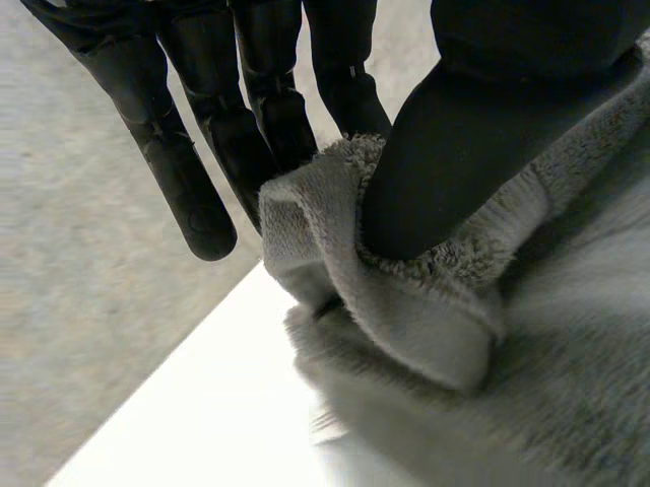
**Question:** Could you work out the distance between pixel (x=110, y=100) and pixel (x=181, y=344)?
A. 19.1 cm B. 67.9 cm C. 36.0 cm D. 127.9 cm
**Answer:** C. 36.0 cm

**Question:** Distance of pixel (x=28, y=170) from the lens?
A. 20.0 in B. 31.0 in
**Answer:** A. 20.0 in

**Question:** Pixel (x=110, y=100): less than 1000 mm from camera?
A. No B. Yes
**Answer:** B. Yes

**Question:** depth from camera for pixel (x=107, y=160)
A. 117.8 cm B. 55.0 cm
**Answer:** B. 55.0 cm

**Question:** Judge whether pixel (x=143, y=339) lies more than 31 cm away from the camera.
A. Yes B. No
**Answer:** A. Yes

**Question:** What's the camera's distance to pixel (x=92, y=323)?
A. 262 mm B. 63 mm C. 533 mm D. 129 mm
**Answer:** C. 533 mm

